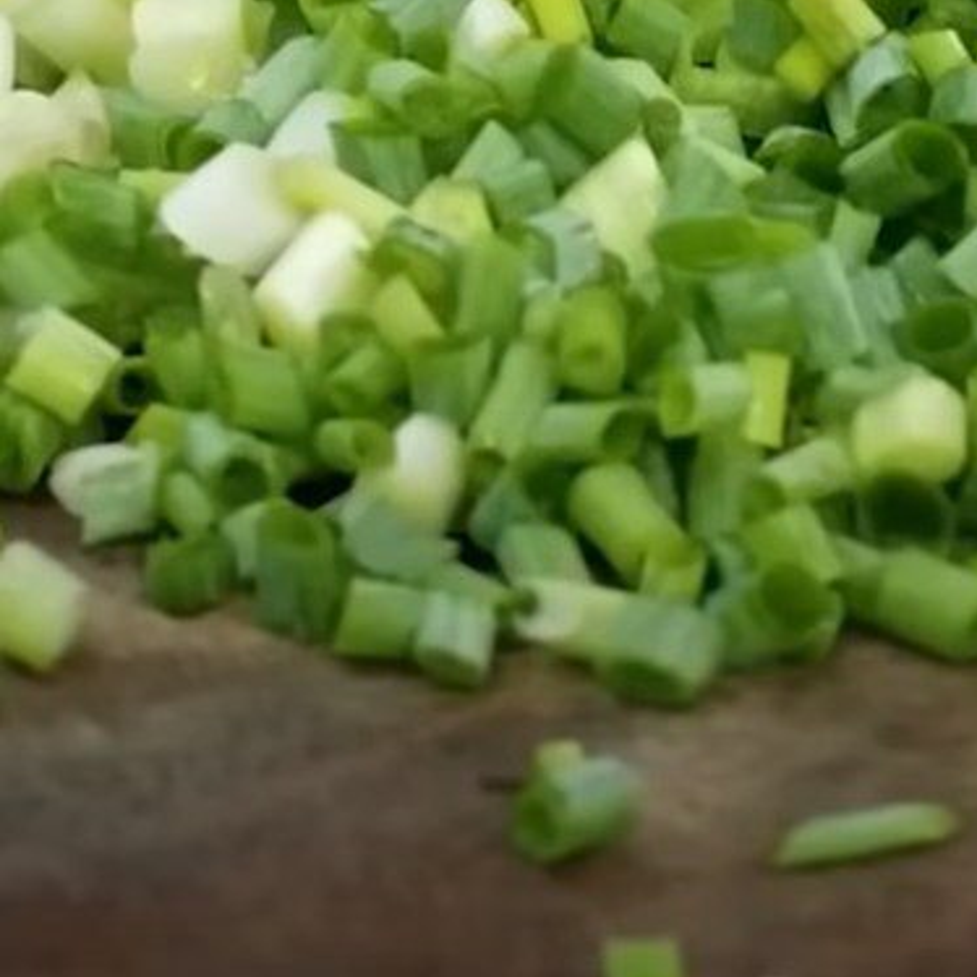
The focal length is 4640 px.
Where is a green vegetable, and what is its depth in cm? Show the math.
Location: (863, 834)
Endpoints: (771, 855), (957, 818)
Apparent size = √((957 - 771)² + (855 - 818)²) = 190 px
Physical size ≈ 1.3 cm
Distance = focal length · physical size / apparent size = 4640 · 1.3 / 190 = 31.7 cm
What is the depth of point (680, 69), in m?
0.378
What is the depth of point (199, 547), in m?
0.341
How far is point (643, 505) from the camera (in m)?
0.342
